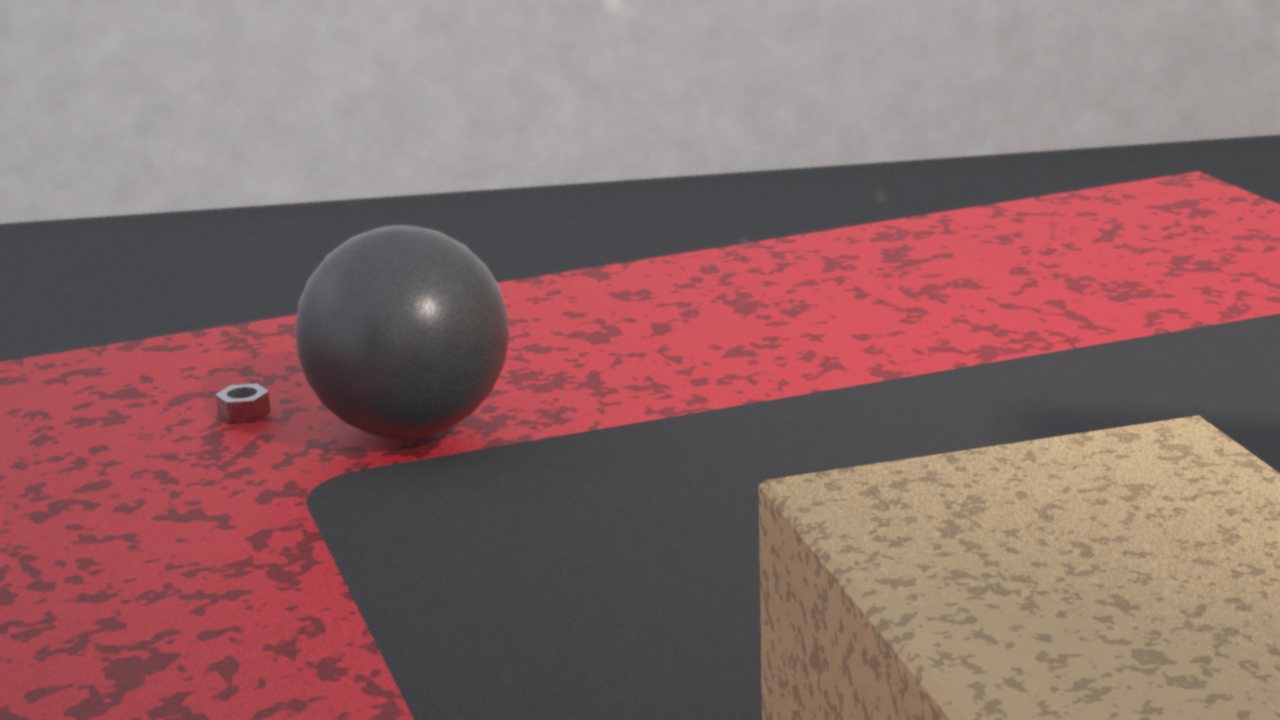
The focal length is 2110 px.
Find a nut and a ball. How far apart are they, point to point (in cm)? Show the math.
Nut: at (243, 403), depth ~ 44.0 cm
Ball: at (402, 332), depth ~ 40.6 cm
Offset in the image plane ~ 4.0 cm
Depth offset = 44.0 - 40.6 = 3.4 cm
Distance = sqrt(offset in the image plane**2 + depth offset**2) = sqrt(4.0**2 + 3.4**2) = 5.2 cm
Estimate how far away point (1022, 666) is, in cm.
19.1
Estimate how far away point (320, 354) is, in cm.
41.2
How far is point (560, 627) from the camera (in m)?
0.353
